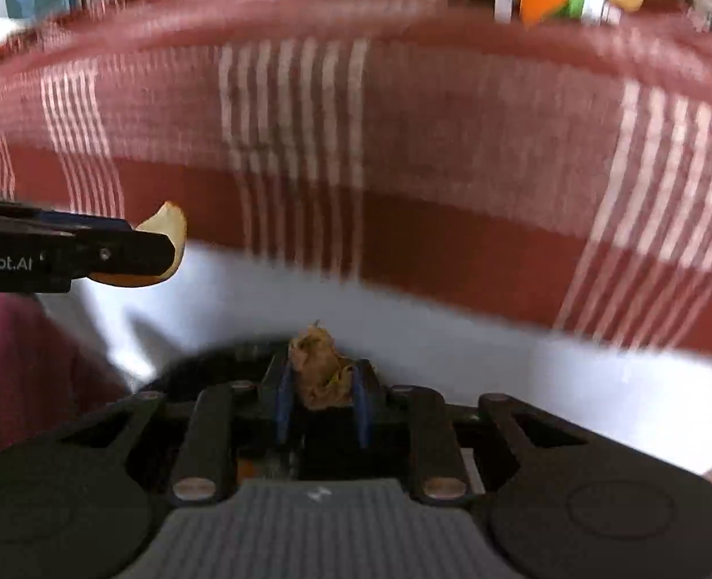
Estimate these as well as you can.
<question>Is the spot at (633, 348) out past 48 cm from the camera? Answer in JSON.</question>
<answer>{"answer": false}</answer>
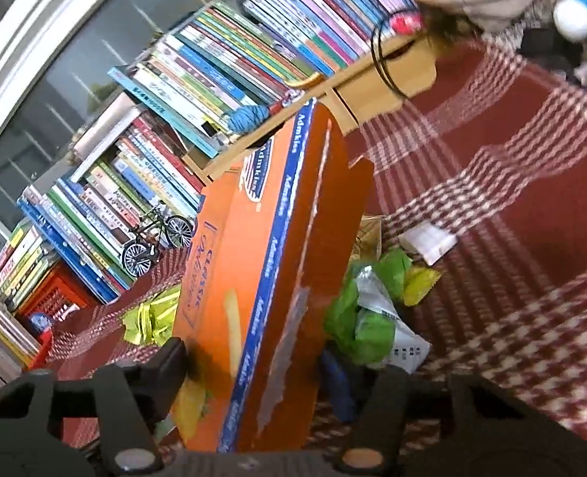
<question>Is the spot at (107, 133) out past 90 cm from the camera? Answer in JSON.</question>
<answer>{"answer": false}</answer>
